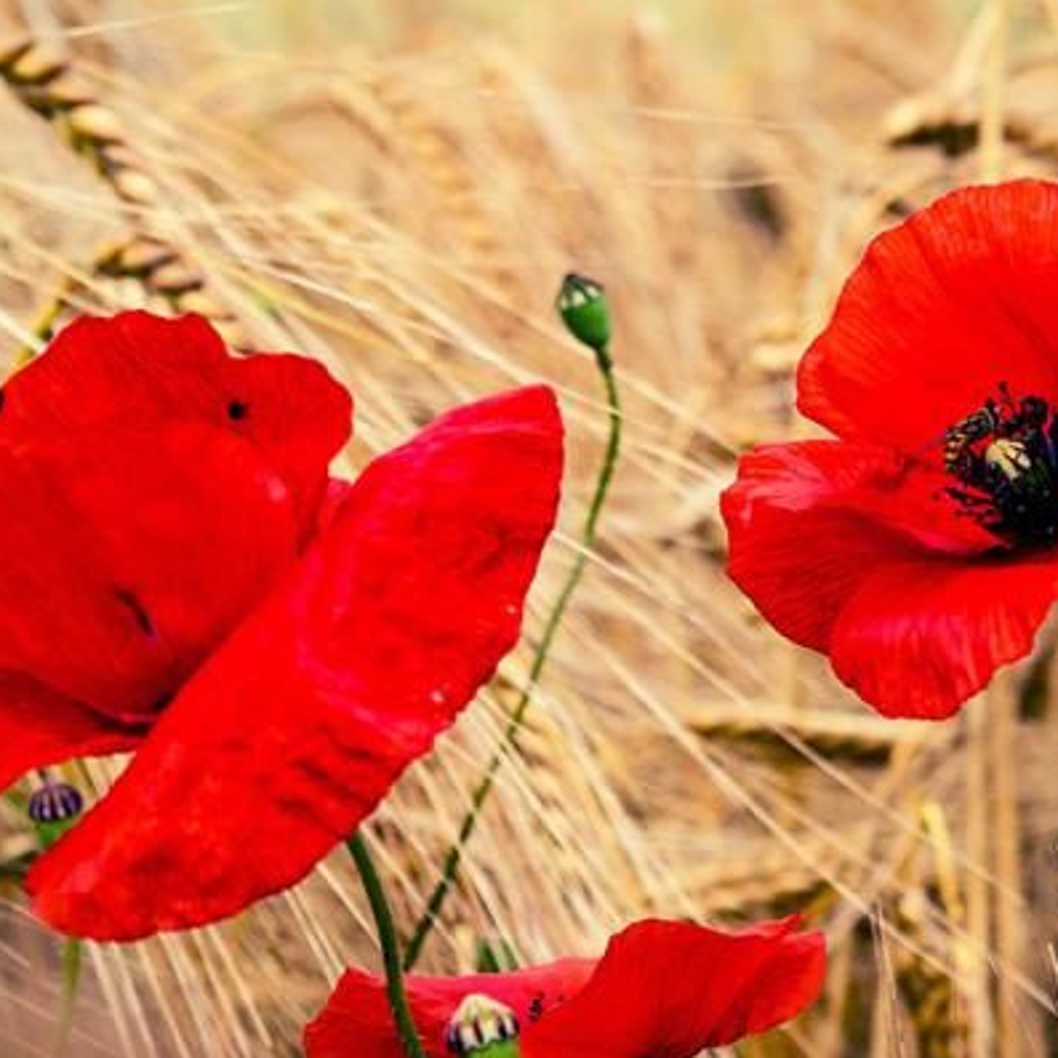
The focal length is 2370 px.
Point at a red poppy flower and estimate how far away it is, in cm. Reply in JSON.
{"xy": [169, 616], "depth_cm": 22.6}
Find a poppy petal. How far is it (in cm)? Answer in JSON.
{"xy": [323, 683], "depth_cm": 20.7}
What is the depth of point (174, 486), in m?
0.22
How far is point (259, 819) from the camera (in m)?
0.20
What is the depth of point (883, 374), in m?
0.26
